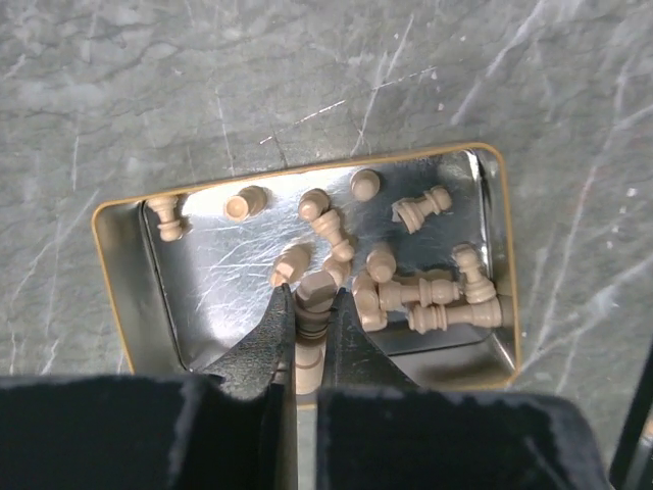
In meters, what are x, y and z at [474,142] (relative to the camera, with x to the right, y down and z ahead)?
(0.078, -0.054, 0.229)

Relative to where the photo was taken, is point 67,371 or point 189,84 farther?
point 67,371

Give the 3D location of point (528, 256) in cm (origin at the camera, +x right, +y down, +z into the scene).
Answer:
(11.2, 0.7, 24.0)

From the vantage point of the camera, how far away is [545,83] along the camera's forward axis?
0.220m

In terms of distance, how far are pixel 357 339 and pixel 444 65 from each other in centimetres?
17.8

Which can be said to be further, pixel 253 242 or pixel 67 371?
pixel 67 371

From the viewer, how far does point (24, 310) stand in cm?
28.1

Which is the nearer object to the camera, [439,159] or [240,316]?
[439,159]

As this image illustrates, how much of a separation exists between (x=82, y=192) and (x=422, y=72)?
203 mm

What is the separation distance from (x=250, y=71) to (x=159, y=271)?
0.409 ft

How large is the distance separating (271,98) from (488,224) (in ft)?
0.443

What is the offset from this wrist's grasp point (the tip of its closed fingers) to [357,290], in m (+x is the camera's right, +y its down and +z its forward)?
(0.018, 0.006, 0.085)

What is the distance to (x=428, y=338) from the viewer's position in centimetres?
25.4

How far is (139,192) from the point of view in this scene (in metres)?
0.256

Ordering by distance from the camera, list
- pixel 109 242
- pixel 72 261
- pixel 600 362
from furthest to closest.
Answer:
pixel 72 261 > pixel 600 362 > pixel 109 242

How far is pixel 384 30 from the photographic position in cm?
22.3

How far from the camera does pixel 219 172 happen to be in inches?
9.77

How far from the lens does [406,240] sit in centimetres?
24.4

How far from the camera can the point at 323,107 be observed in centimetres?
23.5

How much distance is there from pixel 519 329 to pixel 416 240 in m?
0.079

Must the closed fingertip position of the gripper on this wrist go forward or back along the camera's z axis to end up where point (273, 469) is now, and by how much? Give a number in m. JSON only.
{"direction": "back", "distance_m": 0.089}

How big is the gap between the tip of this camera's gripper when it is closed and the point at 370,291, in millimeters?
88

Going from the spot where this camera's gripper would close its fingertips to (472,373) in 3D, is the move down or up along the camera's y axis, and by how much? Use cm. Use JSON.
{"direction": "down", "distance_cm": 5.7}

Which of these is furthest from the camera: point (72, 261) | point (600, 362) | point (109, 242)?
point (72, 261)

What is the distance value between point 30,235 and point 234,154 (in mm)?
138

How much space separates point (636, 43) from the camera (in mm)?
212

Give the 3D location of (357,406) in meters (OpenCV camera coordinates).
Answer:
(0.002, 0.012, 0.033)
